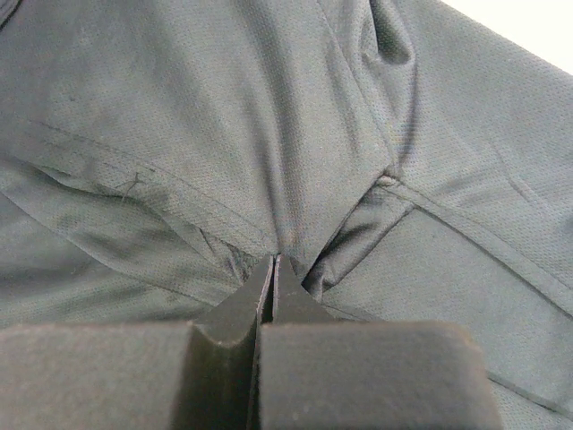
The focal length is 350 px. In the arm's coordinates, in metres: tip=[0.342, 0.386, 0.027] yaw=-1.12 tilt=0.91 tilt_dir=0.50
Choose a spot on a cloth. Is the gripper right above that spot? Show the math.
Cloth: pixel (379, 142)
Spot straight below the gripper: (278, 259)
Offset right in the image ≈ 0.048 m
Offset up in the image ≈ 0.056 m
Image right, in the arm's axes = (cos(yaw), sin(yaw)) = (cos(-1.12), sin(-1.12)) = (0.436, -0.900)
Image up, in the arm's axes = (-sin(yaw), cos(yaw)) = (0.900, 0.436)
Move = offset right * image right + offset up * image up = 0.048 * (0.436, -0.900) + 0.056 * (0.900, 0.436) = (0.071, -0.019) m
Target = tip + move = (0.342, 0.386) + (0.071, -0.019) = (0.413, 0.367) m
Length of the move = sqrt(0.071^2 + (-0.019)^2) = 0.073 m
Lined up (within 0.02 m)? 0.073 >= 0.02, so no
